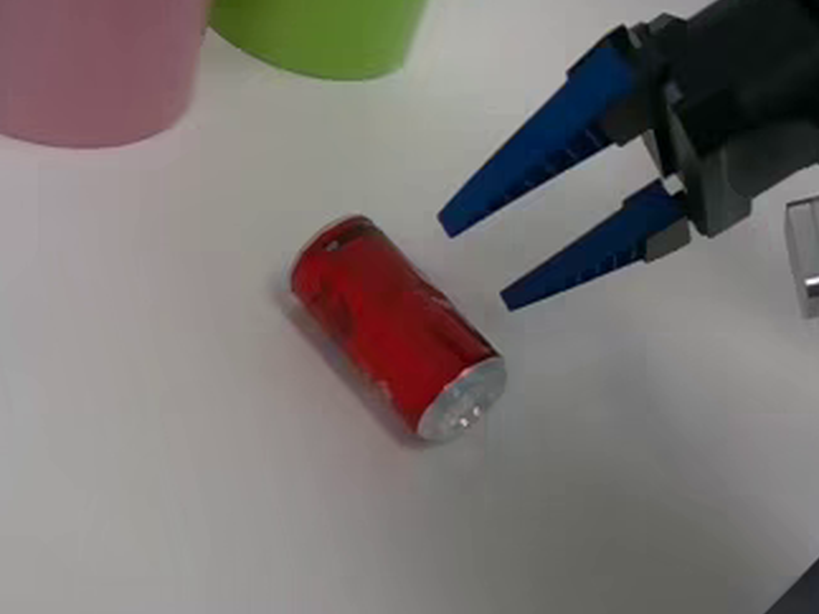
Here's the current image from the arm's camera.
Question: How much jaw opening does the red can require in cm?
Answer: 5.1 cm

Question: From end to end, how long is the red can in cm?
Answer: 11.4 cm

